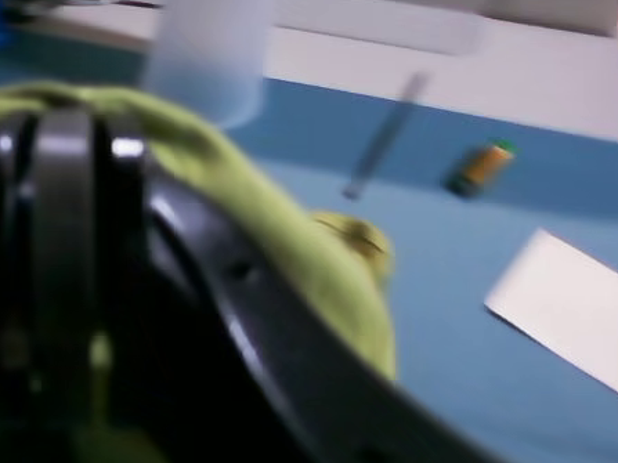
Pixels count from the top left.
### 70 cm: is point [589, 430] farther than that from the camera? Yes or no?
no

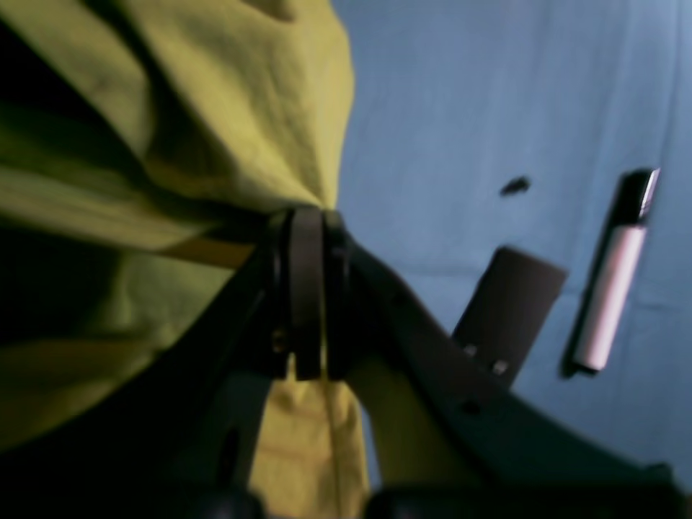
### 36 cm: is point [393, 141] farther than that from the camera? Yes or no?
no

